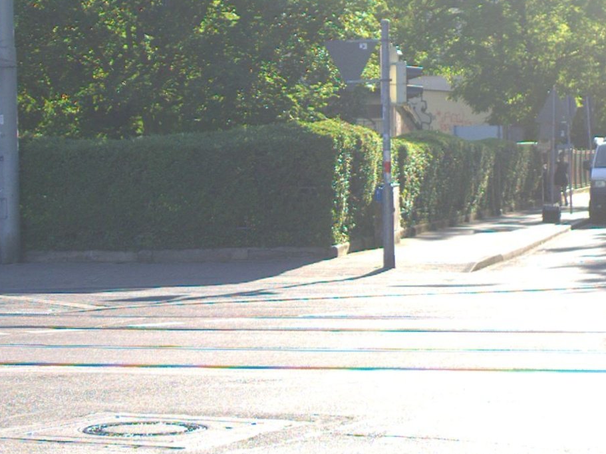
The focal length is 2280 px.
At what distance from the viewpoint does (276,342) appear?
18.9 m

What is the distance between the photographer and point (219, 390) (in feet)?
48.0

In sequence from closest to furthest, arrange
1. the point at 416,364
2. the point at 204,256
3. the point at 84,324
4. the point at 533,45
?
the point at 416,364 → the point at 84,324 → the point at 204,256 → the point at 533,45

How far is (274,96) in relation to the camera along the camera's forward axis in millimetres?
38509

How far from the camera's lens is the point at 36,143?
34.7m

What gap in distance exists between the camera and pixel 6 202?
34999 mm

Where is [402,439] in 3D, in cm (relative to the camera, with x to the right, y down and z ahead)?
(51, 109, 1183)

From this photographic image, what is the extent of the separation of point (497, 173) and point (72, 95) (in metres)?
15.2

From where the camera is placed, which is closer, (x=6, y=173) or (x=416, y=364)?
(x=416, y=364)

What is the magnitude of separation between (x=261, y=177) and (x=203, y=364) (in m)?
16.9

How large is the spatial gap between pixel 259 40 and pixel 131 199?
6.30 m

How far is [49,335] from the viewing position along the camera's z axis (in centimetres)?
2002

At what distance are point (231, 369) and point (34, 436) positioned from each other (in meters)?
4.73

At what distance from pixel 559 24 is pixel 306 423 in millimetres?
60916

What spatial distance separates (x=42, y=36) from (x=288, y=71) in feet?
14.1

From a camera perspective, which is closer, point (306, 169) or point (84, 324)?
point (84, 324)

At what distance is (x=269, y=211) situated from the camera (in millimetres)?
34211

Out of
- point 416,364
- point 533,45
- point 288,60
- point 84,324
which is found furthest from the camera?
point 533,45

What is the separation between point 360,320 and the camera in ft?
69.7

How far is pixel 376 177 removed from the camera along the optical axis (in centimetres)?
3626

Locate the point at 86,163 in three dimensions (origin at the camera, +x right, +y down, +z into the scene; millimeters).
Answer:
(-3259, -951, 34261)

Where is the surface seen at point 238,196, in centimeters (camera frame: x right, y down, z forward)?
(-96, -45, 3383)

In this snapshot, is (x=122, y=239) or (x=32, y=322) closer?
(x=32, y=322)
